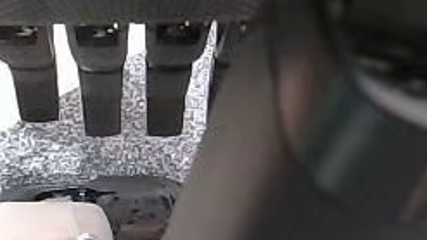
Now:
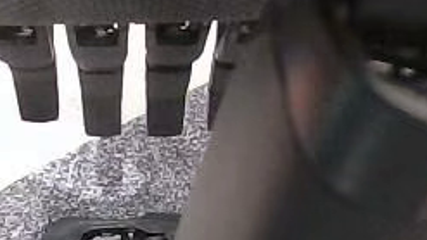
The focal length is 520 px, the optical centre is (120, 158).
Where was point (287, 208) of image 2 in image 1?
on the gripper
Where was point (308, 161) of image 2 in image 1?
on the gripper
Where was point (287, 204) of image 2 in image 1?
on the gripper
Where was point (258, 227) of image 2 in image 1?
on the gripper
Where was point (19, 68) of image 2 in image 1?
on the gripper
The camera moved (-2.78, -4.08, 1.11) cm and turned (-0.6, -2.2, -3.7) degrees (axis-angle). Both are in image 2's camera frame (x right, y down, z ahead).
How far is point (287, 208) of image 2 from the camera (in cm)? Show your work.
Match in image 1: it moves with the camera, so can't triangulate
Depth ≈ 6.0 cm
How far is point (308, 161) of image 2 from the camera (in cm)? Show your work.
Match in image 1: it moves with the camera, so can't triangulate
Depth ≈ 5.7 cm
